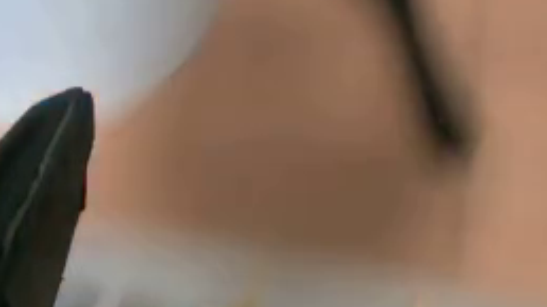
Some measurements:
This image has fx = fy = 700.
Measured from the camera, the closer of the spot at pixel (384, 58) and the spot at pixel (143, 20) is the spot at pixel (143, 20).
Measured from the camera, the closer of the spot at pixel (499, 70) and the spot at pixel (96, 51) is the spot at pixel (96, 51).
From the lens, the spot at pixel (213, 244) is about two hundred ninety millimetres away.
